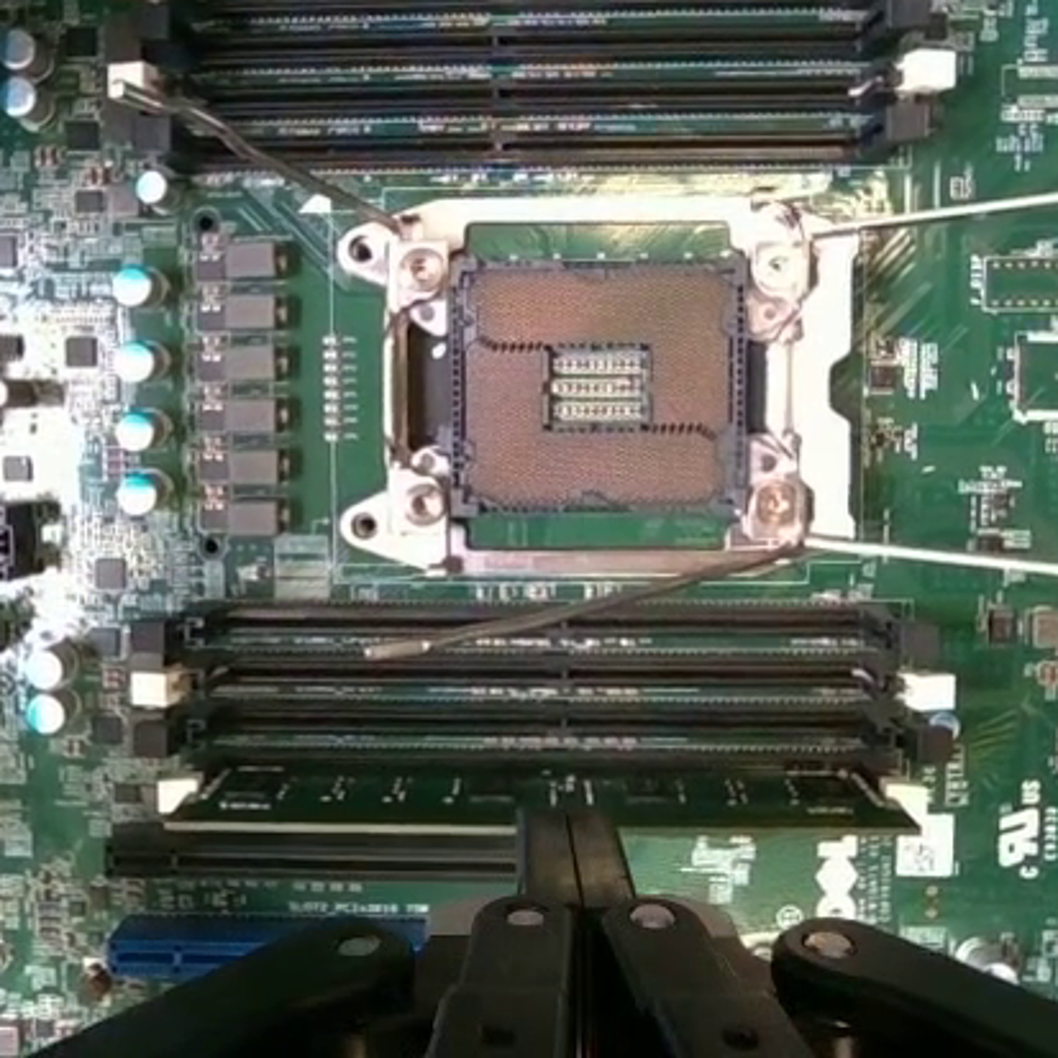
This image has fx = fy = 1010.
1. In Hebrew reading order, which of the white end clips or the open CPU socket would be read last?
the white end clips
2. To blur out the ram for privacy, which half of the image should I blur, right or left?
left
3. If the image is given a quarter turn clockwise, would the open CPU socket end up above or below the ram?
below
4. If this photo were cropped to just its left half, would most of the white end clips survive the crop?
yes
5. If you convert top-origin pixel y to y-up coordinates using y' = height - y, which has the larger y', the ram or the open CPU socket?
the open CPU socket
